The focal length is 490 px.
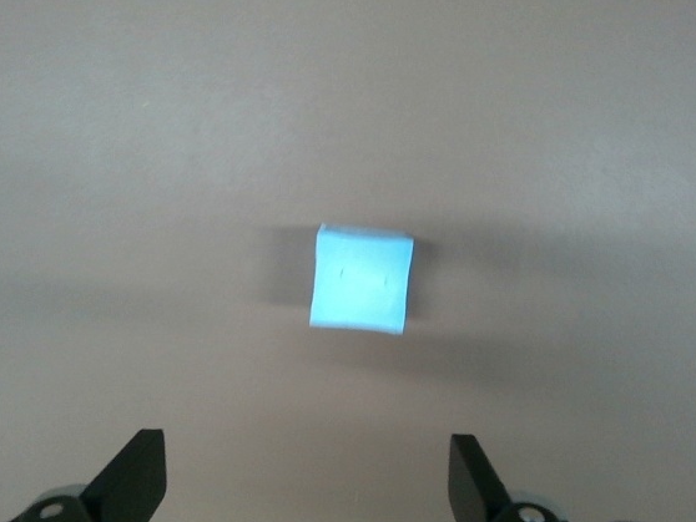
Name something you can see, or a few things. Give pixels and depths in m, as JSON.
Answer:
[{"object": "light blue block", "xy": [361, 280], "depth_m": 0.307}]

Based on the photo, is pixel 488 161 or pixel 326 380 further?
pixel 326 380

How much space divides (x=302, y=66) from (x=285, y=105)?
0.029m

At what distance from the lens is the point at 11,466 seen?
38.4 cm

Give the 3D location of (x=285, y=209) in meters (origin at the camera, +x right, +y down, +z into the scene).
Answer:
(-0.046, -0.037, 0.355)

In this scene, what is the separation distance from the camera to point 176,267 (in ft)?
1.183

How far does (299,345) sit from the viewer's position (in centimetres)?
37.2

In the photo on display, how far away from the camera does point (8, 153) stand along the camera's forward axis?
0.346 metres

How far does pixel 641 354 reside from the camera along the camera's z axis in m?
0.376

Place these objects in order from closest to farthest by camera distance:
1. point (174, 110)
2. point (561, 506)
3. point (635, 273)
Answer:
point (174, 110) < point (635, 273) < point (561, 506)

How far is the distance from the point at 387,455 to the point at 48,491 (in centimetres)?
28.5

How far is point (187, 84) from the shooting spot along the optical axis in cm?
34.1

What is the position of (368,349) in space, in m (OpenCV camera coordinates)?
(0.016, 0.069, 0.373)

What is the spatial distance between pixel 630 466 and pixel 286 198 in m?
0.351

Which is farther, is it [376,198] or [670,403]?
[670,403]

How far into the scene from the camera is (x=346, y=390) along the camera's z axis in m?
0.377

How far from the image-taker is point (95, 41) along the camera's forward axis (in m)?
0.335

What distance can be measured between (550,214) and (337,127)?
0.552 feet
